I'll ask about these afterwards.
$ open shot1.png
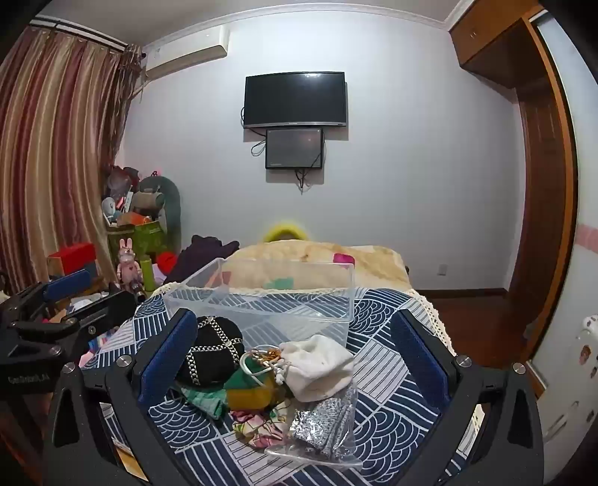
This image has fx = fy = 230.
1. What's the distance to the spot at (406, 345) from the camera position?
0.09 metres
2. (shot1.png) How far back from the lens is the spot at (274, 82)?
1.37 metres
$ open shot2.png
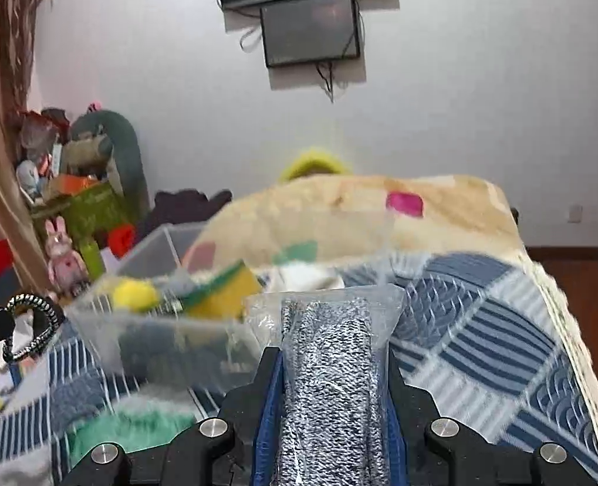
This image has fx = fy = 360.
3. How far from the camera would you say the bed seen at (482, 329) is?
0.23 metres
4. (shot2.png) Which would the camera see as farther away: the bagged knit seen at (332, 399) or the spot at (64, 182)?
the spot at (64, 182)
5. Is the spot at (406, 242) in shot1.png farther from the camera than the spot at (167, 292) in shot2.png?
yes
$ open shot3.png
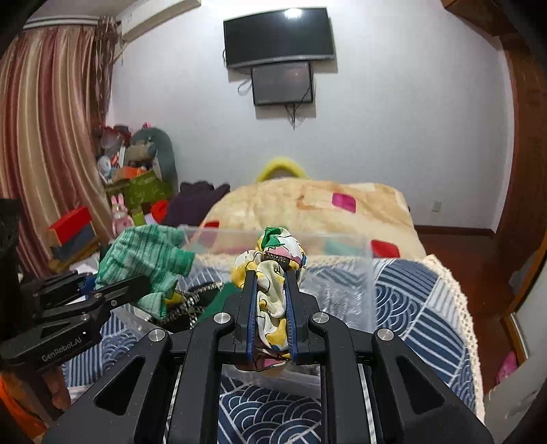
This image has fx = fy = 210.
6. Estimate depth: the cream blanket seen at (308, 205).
0.67 metres
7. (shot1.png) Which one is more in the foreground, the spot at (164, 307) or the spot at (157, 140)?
the spot at (164, 307)
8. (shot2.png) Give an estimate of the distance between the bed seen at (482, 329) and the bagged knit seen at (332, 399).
0.18 metres
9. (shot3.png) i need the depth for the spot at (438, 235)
1.42 metres
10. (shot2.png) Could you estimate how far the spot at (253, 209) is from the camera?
0.87 metres
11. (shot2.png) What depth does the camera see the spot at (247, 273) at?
0.27 metres
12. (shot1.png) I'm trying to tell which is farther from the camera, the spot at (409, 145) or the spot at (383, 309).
the spot at (409, 145)
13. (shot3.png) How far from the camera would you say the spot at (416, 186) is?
1.31 metres
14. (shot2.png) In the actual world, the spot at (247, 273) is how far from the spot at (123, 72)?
1.85 metres
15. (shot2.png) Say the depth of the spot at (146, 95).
1.64 metres
